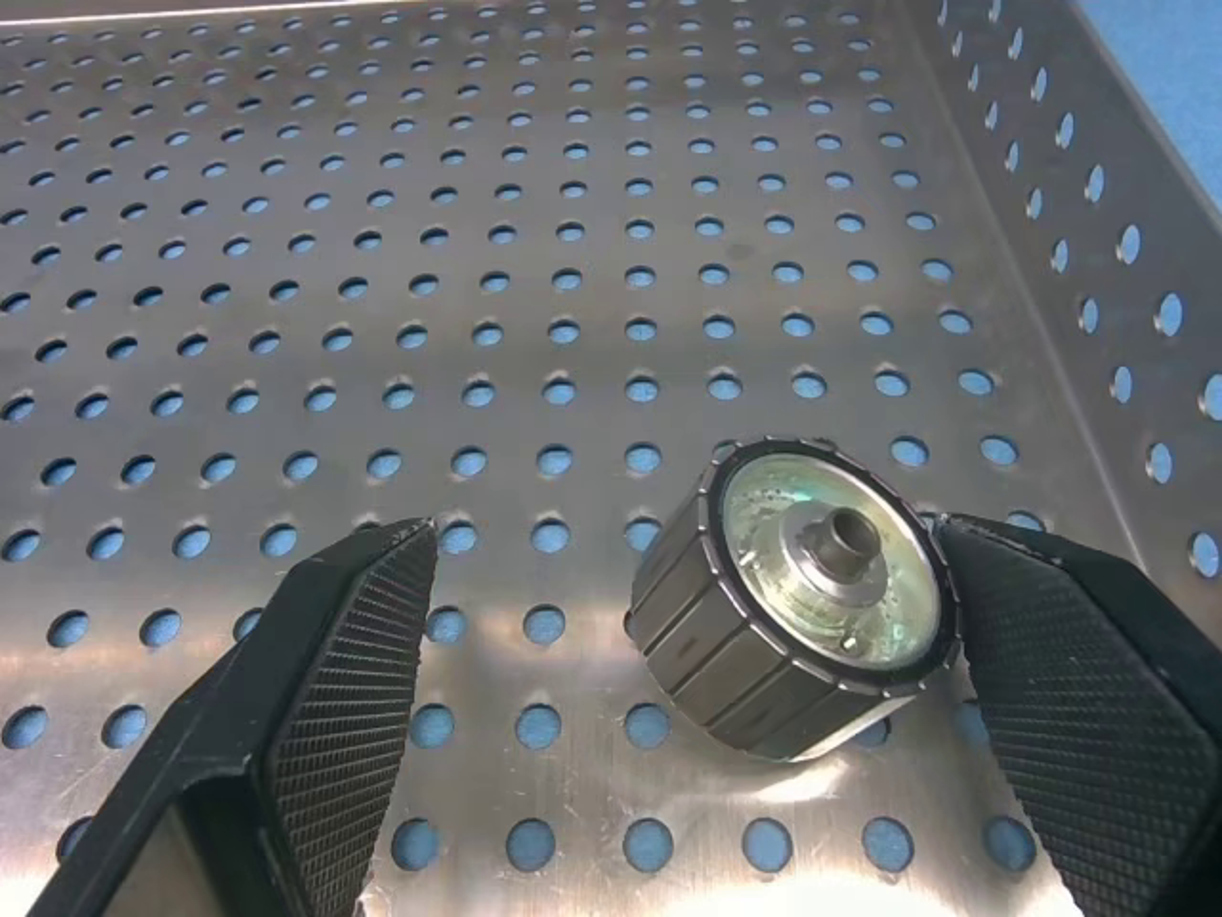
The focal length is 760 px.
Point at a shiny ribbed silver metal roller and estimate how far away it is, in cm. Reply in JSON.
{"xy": [795, 610], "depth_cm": 9.4}
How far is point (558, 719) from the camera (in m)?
0.117
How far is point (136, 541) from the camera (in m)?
0.135
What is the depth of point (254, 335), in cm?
16.4
